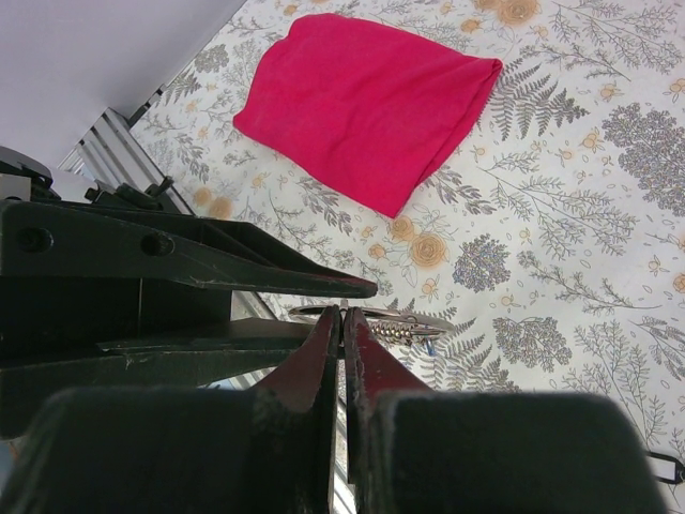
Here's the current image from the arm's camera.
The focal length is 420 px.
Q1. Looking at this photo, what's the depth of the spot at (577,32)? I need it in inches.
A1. around 18.3 inches

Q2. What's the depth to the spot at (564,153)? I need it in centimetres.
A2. around 43.8 centimetres

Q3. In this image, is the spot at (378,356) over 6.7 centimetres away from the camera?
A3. yes

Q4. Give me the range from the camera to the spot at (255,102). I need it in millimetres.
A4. around 572 millimetres

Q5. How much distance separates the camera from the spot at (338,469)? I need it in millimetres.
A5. around 86 millimetres

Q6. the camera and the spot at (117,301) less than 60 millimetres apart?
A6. no

